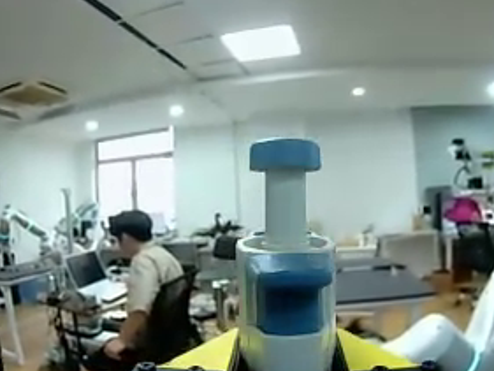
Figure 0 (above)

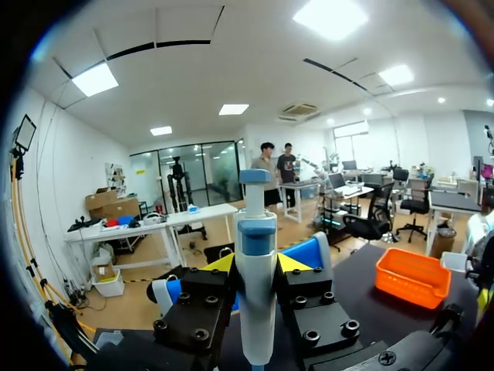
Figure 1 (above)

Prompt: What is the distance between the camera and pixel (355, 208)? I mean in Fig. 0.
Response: 5.12 m.

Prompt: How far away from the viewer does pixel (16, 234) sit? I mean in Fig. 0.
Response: 2.64 m.

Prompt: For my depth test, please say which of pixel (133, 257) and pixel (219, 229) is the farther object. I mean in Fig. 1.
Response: Pixel (219, 229).

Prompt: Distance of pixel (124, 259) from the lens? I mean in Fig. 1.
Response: 1.96 m.

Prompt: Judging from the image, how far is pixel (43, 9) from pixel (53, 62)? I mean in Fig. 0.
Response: 0.98 m.

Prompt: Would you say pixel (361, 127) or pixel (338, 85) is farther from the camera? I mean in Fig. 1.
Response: Pixel (361, 127).

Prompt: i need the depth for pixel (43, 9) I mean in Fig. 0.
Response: 2.13 m.

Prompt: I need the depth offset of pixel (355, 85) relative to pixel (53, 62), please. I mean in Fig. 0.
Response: 1.08 m.

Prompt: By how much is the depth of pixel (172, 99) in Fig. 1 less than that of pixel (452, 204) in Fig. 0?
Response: 2.27 m.

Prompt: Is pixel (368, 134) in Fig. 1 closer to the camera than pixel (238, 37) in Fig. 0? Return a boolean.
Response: False

